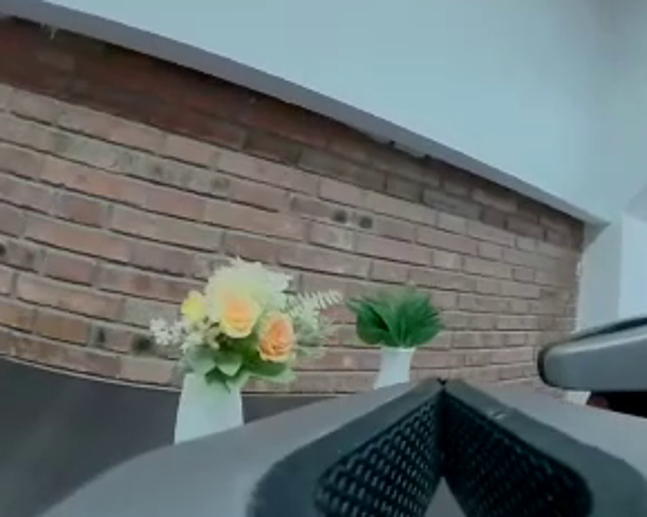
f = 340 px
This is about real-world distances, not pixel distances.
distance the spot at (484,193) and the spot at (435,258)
approx. 303 mm
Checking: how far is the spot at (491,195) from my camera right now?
approx. 1023 mm
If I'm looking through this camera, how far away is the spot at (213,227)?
approx. 778 mm
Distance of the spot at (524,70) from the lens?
approx. 890 mm
